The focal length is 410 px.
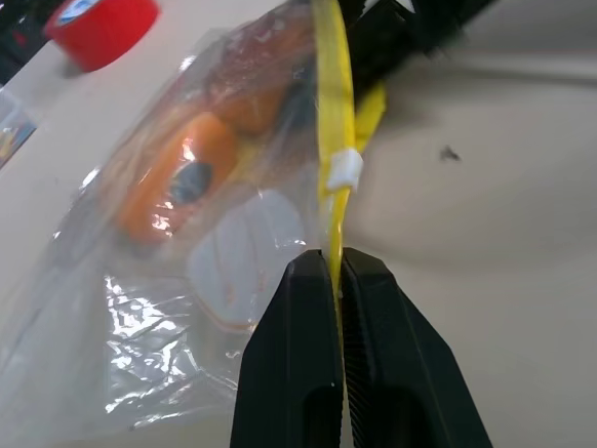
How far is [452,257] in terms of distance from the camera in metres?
0.127

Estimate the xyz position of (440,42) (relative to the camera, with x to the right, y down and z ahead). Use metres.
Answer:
(0.051, -0.066, 0.148)

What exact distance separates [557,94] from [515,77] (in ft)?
0.059

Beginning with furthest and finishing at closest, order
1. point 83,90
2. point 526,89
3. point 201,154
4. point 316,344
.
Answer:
point 83,90 > point 201,154 > point 526,89 > point 316,344

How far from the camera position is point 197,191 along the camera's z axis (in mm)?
196

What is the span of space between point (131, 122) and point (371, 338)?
0.261m

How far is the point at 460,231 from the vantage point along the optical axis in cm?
13.1

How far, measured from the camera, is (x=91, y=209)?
0.753 ft

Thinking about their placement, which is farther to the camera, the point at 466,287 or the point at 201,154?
the point at 201,154

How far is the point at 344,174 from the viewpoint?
0.108 meters

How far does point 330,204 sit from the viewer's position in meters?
0.104

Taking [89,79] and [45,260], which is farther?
[89,79]

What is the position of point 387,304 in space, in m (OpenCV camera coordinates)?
(0.016, 0.014, 0.071)

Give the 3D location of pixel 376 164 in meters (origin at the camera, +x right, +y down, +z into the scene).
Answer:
(0.031, -0.023, 0.162)

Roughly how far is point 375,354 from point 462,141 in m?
0.113

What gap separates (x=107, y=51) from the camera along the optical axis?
378 mm

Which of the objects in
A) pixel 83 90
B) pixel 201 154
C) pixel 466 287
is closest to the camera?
pixel 466 287

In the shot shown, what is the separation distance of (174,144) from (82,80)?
0.859 feet

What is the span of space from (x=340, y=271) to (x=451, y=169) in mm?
80

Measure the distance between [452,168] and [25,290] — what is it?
0.739 ft

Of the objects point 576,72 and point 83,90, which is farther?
point 83,90

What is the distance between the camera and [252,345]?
68 millimetres

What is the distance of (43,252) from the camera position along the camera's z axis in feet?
0.760
